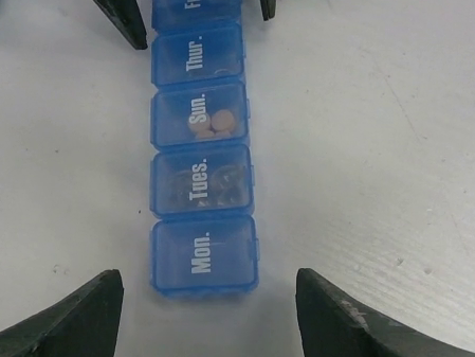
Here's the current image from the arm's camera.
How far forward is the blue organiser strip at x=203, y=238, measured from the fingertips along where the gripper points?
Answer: The axial distance from the jaws to the blue organiser strip at x=203, y=238 is 1.4cm.
